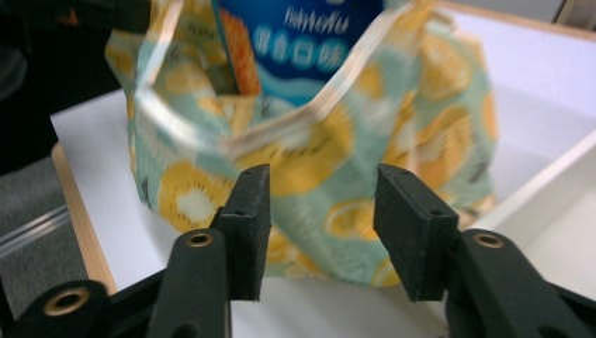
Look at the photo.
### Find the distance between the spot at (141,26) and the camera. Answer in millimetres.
191

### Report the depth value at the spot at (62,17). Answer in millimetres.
175

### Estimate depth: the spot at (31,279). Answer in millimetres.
948

